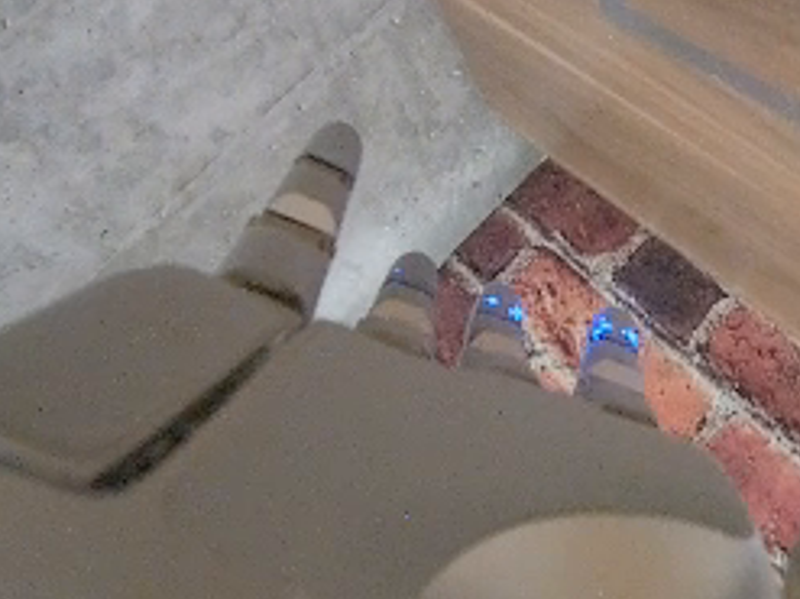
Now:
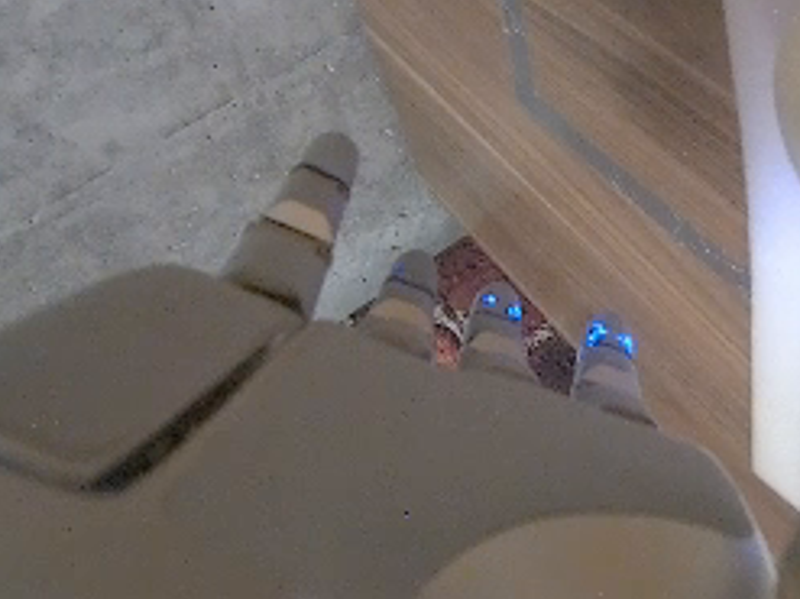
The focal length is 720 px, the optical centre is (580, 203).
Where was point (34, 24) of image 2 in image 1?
[133, 30]
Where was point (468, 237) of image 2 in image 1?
[548, 161]
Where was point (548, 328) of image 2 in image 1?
[641, 232]
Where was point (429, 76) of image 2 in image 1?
[498, 9]
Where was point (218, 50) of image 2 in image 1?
[295, 22]
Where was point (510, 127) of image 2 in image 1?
[594, 43]
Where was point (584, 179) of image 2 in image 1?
[681, 79]
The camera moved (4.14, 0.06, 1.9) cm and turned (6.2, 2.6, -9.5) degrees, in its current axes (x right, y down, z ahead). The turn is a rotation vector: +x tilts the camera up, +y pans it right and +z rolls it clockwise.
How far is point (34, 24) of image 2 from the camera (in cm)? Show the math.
In image 1: (133, 30)
Lens distortion: small, but non-square pixels can throw off triangulation
Depth ≈ 42.4 cm
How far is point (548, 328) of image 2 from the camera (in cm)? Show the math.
In image 1: (641, 232)
Lens distortion: small, but non-square pixels can throw off triangulation
Depth ≈ 59.8 cm
